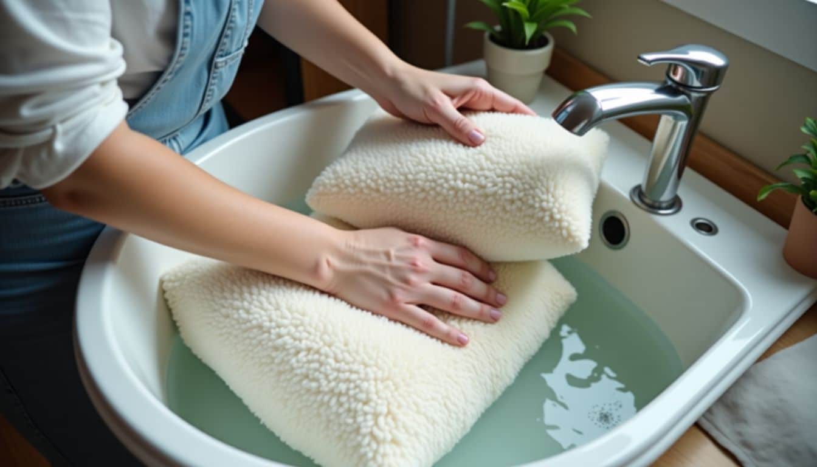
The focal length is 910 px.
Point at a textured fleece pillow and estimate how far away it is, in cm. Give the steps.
Pixel: (470, 183)
Opposite edges: (316, 178), (596, 191)
Span in the image = sqrt((596 - 316)**2 + (191 - 178)**2) = 280 px
Real span ~ 27.6 cm
Distance = focal length * real span / span in the image = 910 * 27.6 / 280 = 89.7 cm
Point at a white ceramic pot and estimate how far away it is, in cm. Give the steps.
Pixel: (517, 67)
Opposite edges: (486, 63), (543, 71)
Span in the image = sqrt((543 - 486)**2 + (71 - 63)**2) = 58 px
Real span ~ 7.0 cm
Distance = focal length * real span / span in the image = 910 * 7.0 / 58 = 109.8 cm
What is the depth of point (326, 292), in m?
0.860
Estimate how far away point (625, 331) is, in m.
0.980
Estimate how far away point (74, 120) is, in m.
0.707
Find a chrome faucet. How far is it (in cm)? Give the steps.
Pixel: (654, 100)
Opposite edges: (630, 196), (700, 45)
Span in the image = sqrt((700 - 630)**2 + (196 - 45)**2) = 166 px
Real span ~ 15.8 cm
Distance = focal length * real span / span in the image = 910 * 15.8 / 166 = 86.6 cm
